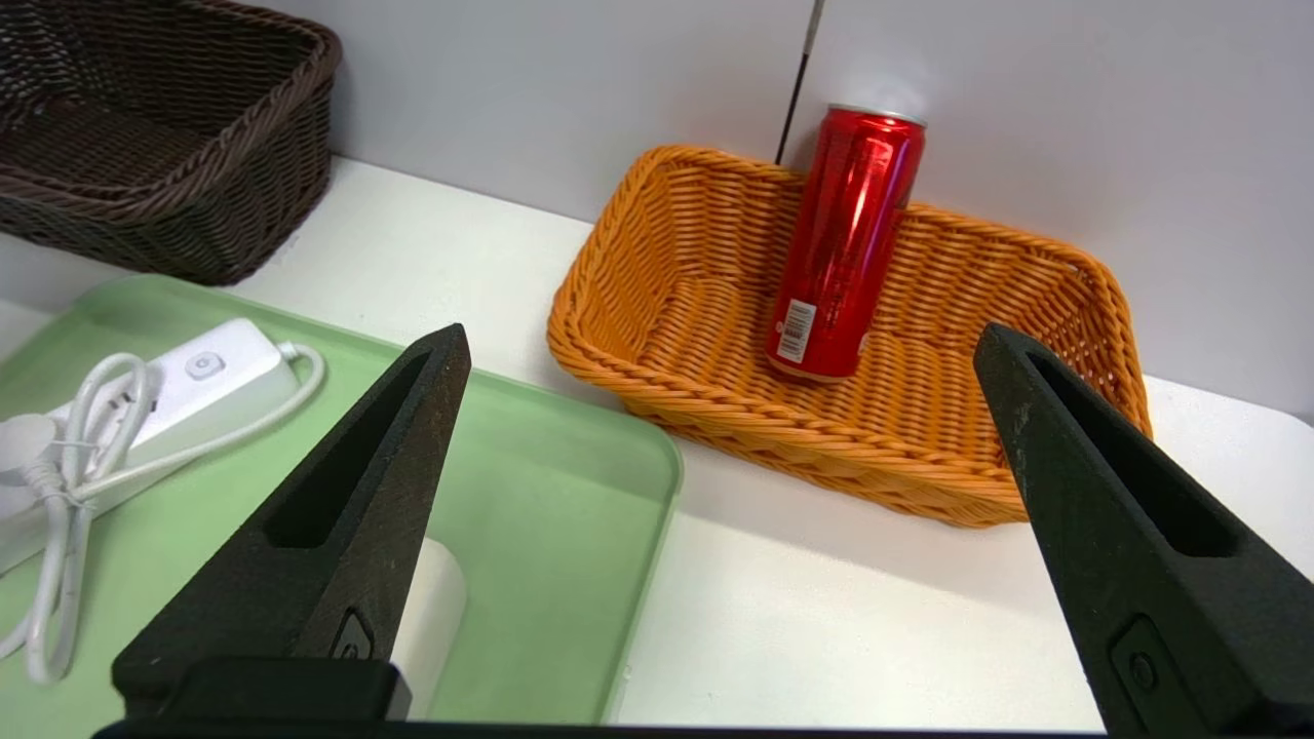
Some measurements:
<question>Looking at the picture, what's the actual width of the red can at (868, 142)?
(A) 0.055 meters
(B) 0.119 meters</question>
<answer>A</answer>
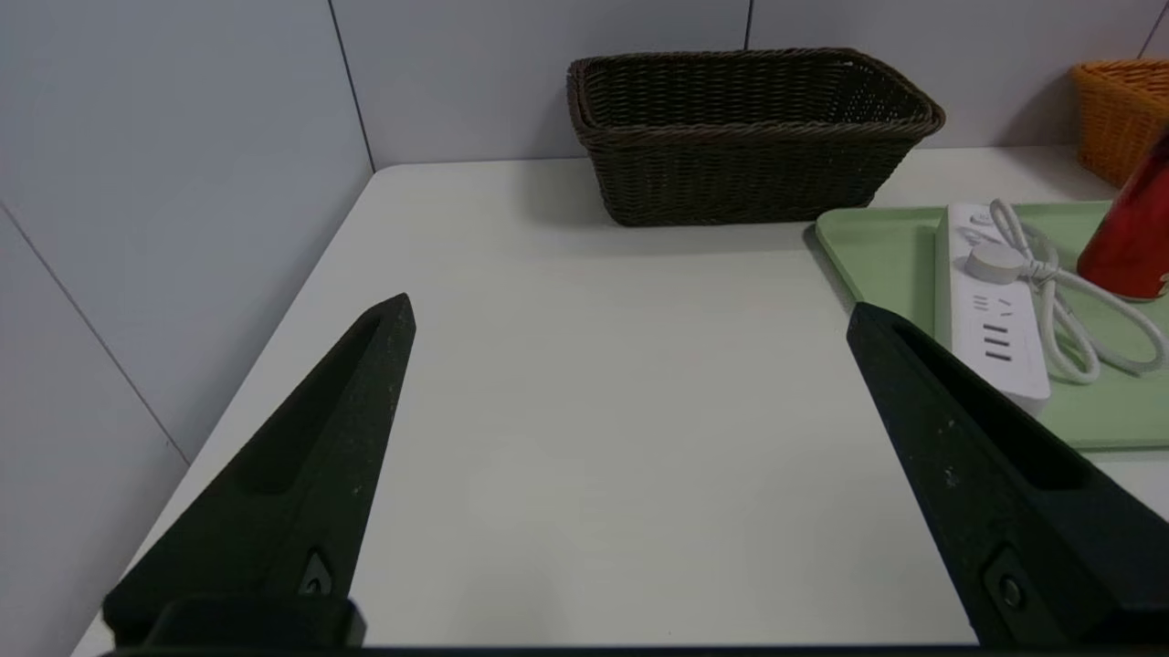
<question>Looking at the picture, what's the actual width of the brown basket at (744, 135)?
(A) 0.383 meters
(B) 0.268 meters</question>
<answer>B</answer>
